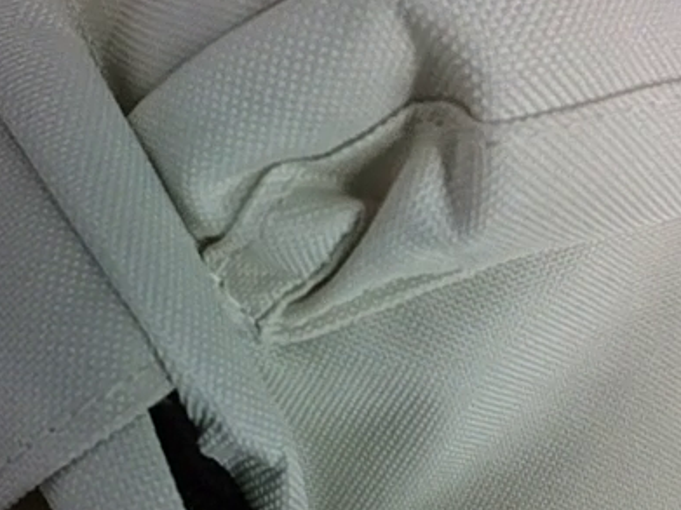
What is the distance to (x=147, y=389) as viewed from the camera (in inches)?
2.47

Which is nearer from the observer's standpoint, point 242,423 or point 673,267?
point 242,423

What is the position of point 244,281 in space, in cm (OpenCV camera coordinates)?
(-1.4, 0.4, 8.5)

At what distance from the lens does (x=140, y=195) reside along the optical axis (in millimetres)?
69

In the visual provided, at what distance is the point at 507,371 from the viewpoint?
9.4 cm

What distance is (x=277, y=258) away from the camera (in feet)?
0.277

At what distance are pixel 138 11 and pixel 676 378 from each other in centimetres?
11.5

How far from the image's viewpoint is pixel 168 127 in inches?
2.96

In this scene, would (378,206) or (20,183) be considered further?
(378,206)

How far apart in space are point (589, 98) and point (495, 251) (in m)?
0.026

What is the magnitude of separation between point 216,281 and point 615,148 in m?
0.061

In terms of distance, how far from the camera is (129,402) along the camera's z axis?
0.203 feet

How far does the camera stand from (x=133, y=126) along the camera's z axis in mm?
76

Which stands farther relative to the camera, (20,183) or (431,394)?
(431,394)

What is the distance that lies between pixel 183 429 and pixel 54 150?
0.124 feet

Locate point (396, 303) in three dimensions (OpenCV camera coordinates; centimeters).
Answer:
(0.9, 0.7, 9.0)

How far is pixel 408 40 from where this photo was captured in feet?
0.243

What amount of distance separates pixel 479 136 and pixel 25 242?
0.058m

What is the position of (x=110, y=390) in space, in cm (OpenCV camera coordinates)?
(-2.6, 1.5, 6.2)

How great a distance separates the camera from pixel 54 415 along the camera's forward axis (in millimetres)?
60

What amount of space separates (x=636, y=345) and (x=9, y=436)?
10.4cm
